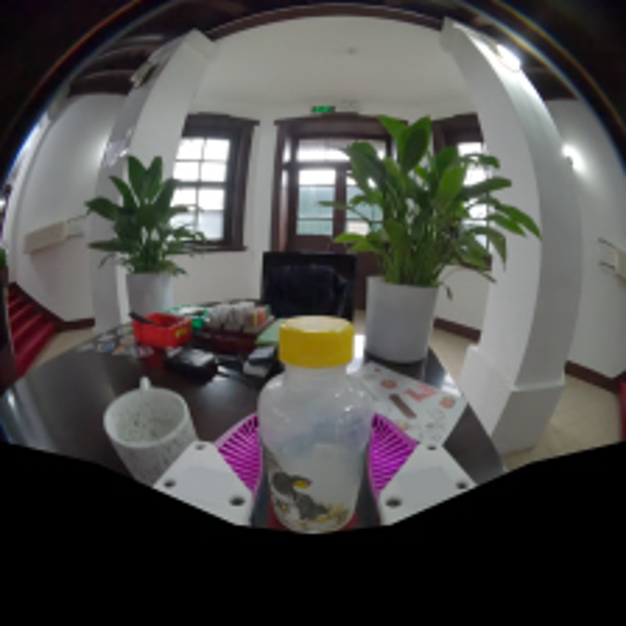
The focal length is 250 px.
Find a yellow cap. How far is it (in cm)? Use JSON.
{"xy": [317, 342], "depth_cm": 9.8}
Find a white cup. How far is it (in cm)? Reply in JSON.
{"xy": [149, 426], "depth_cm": 19.8}
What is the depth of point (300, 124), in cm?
277.3
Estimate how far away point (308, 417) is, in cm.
9.6
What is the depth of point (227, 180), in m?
3.06
